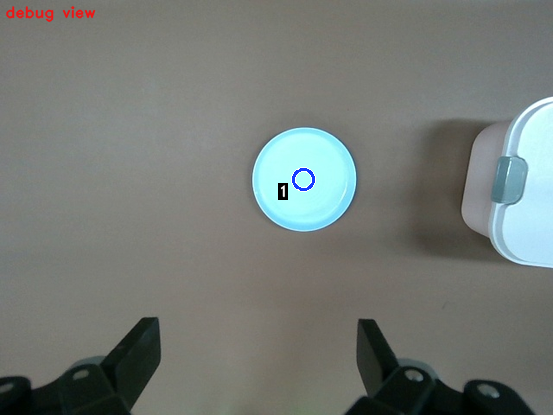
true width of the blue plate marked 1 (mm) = 186
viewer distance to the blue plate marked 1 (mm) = 610
